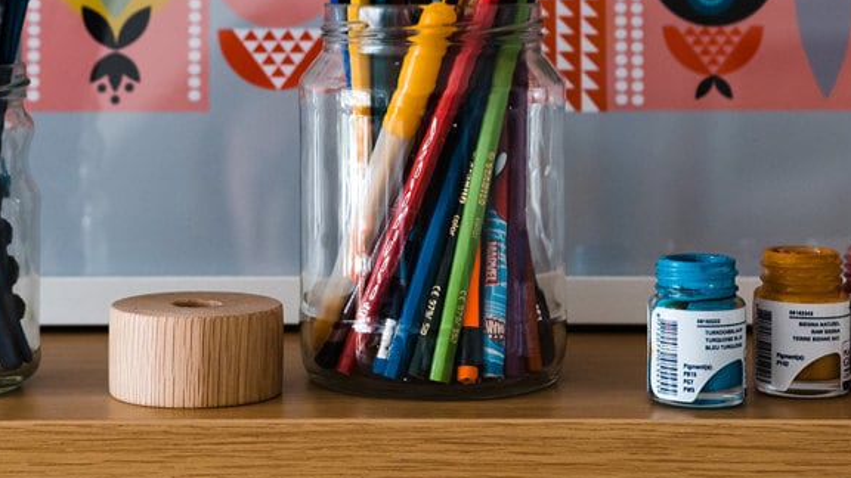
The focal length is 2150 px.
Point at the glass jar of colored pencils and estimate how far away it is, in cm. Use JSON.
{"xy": [432, 204], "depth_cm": 74.7}
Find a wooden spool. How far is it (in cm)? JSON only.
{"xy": [195, 348], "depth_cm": 73.1}
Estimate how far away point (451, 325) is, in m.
0.744
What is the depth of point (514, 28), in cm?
76.5
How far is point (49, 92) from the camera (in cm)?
88.6
